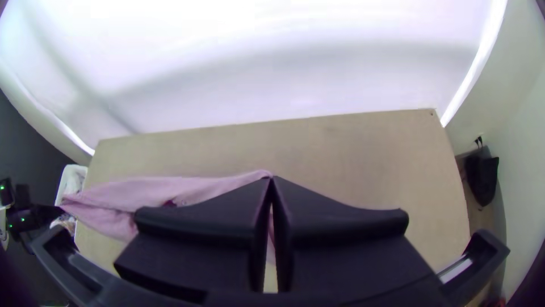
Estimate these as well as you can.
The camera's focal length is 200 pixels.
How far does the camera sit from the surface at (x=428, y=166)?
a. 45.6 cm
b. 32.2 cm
b
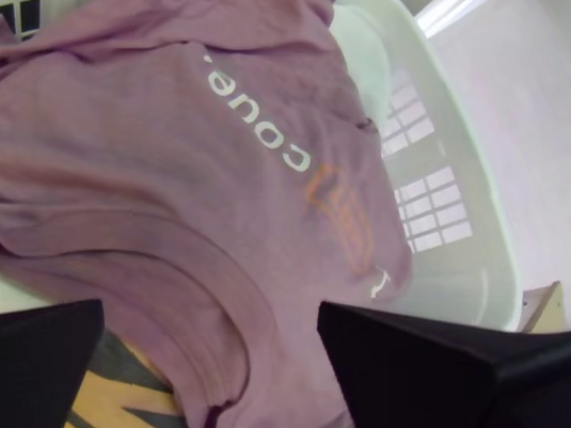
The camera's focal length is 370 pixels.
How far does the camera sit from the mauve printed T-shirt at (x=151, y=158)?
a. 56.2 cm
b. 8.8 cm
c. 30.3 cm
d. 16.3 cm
d
